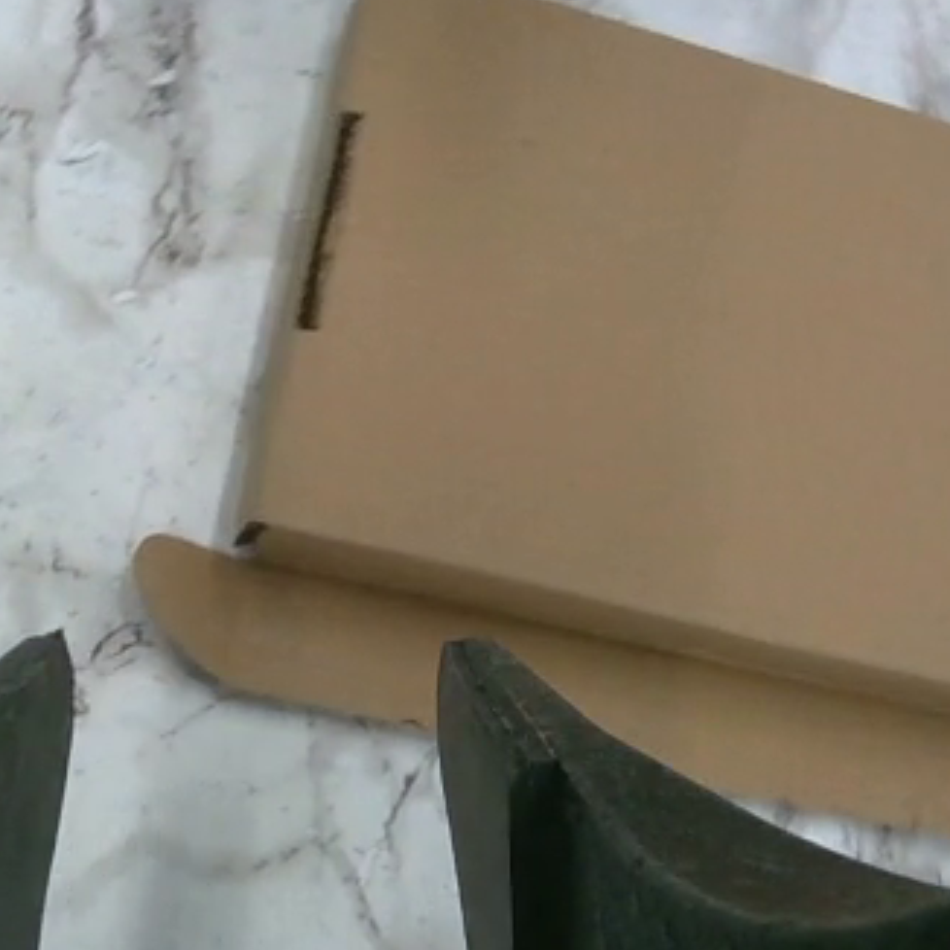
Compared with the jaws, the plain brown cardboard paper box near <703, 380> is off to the right.
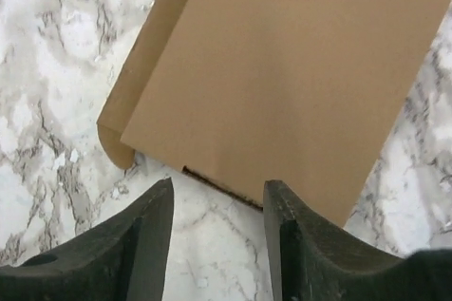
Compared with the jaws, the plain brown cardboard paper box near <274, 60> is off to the right.
